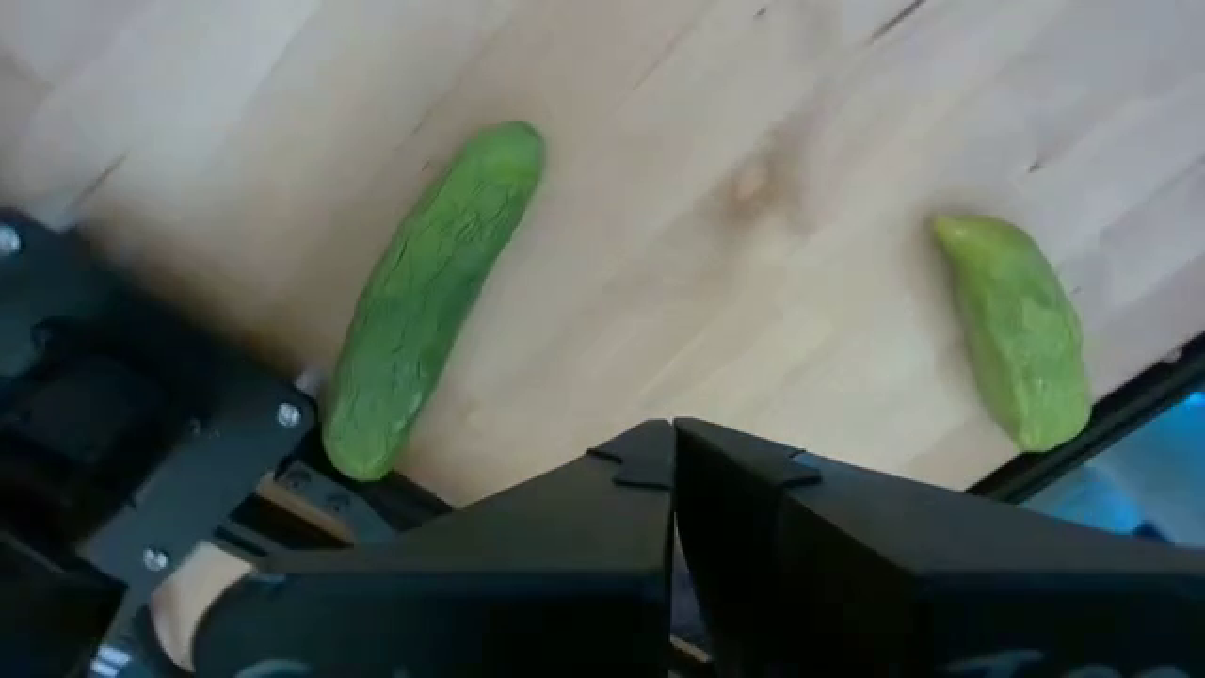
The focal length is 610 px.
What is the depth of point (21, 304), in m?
0.194
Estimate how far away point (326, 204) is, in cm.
22.3
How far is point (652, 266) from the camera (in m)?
0.254
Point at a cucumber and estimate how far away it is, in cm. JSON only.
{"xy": [462, 219], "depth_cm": 20.4}
